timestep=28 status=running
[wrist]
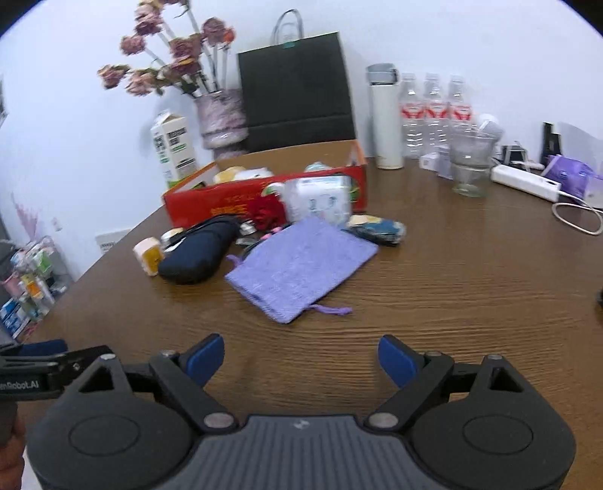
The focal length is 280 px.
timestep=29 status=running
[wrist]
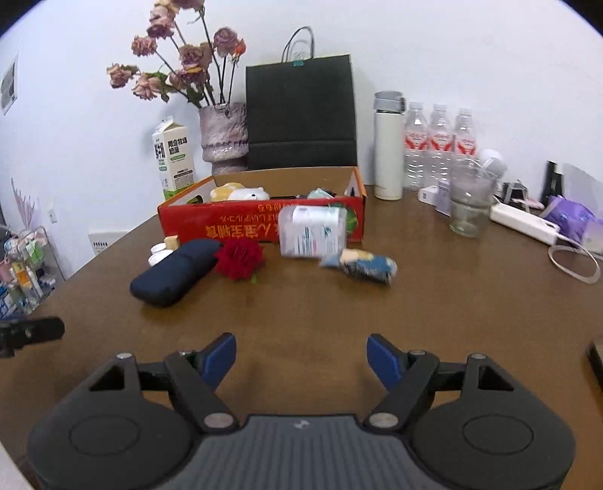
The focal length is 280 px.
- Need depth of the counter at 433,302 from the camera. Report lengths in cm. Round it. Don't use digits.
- twenty-seven centimetres
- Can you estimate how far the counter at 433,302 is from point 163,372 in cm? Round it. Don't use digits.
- twenty-seven centimetres
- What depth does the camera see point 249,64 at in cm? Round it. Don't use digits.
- fifty-eight centimetres
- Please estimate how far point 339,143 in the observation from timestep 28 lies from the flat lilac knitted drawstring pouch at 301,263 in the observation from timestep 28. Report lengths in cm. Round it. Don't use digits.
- thirty-eight centimetres
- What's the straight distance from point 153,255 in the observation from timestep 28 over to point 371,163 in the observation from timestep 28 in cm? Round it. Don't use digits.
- fifty-one centimetres
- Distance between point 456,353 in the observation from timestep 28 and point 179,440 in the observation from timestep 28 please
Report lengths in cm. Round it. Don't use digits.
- nineteen centimetres
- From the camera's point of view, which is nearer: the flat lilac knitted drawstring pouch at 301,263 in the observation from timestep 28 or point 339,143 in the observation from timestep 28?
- the flat lilac knitted drawstring pouch at 301,263 in the observation from timestep 28
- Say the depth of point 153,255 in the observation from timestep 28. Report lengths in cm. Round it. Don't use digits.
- thirty-three centimetres
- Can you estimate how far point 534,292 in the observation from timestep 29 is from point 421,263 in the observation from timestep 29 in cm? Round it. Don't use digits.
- sixteen centimetres
